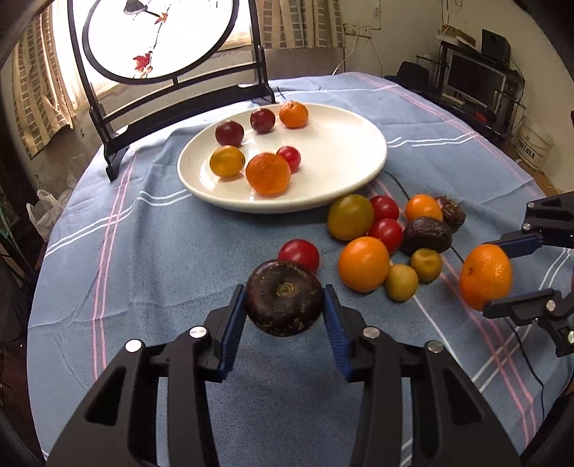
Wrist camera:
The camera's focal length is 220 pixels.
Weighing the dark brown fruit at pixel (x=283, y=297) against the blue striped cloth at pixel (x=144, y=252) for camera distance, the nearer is the dark brown fruit.
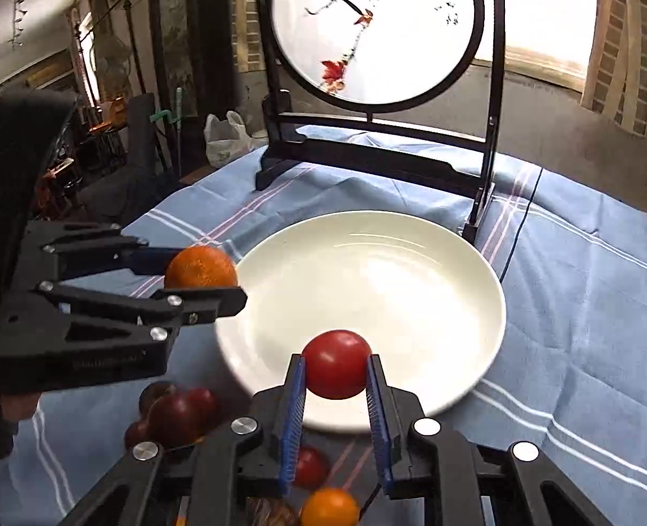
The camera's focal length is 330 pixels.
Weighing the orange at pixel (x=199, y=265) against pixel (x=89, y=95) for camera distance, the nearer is the orange at pixel (x=199, y=265).
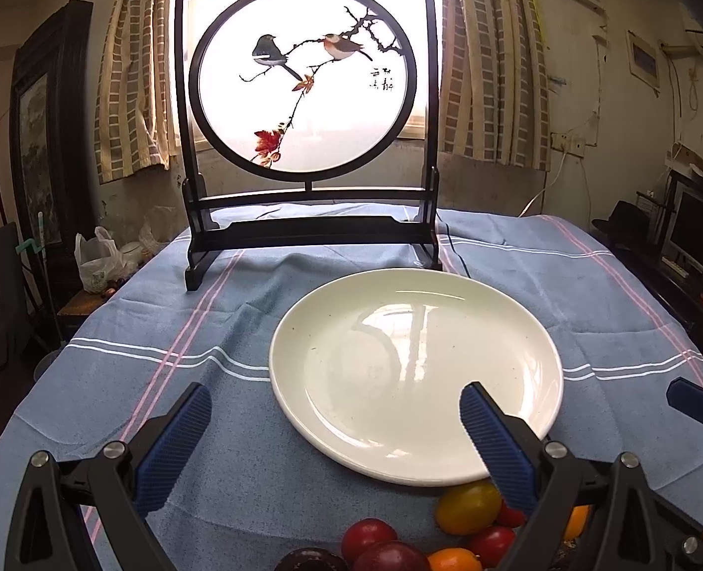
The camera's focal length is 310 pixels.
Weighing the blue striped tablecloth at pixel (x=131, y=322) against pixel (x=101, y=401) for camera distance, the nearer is pixel (x=101, y=401).
